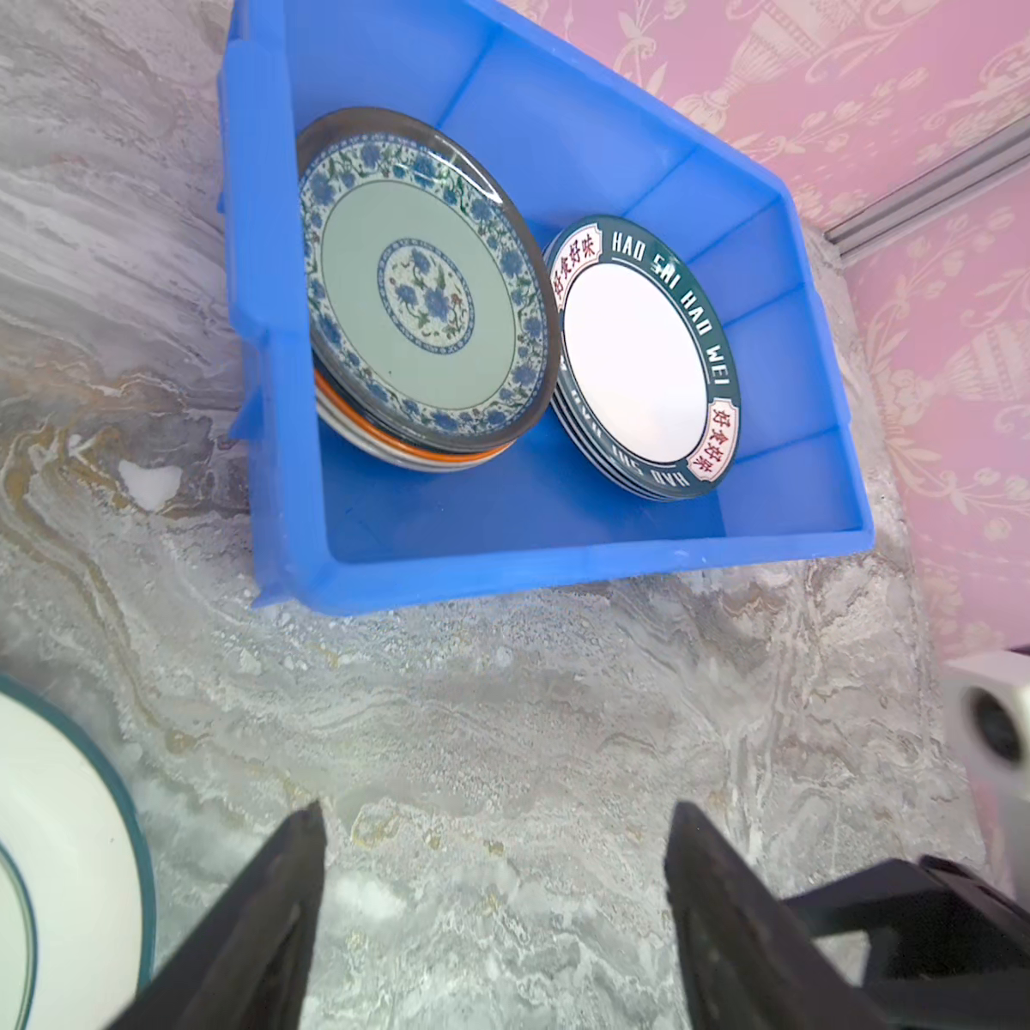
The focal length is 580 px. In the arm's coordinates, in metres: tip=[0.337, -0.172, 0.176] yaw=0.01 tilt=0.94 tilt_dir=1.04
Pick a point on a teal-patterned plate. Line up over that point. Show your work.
Teal-patterned plate: at (437, 334)
Going straight down, the gripper lands at: (242, 758)
Gap right in the picture ≈ 0.058 m
Gap up in the picture ≈ 0.174 m
Picture right, in the arm's axes = (cos(yaw), sin(yaw)) = (cos(0.01), sin(0.01)) = (1.000, 0.010)
Picture up, in the arm's axes = (-sin(yaw), cos(yaw)) = (-0.010, 1.000)
Move = gap right · picture right + gap up · picture up = 0.058 · (1.000, 0.010) + 0.174 · (-0.010, 1.000) = (0.056, 0.175) m
Goal = tip + move = (0.337, -0.172) + (0.056, 0.175) = (0.393, 0.003) m
Length of the move = √(0.056² + 0.175²) = 0.184 m
Lined up already (within 0.02 m)? 0.184 ≥ 0.02, so no
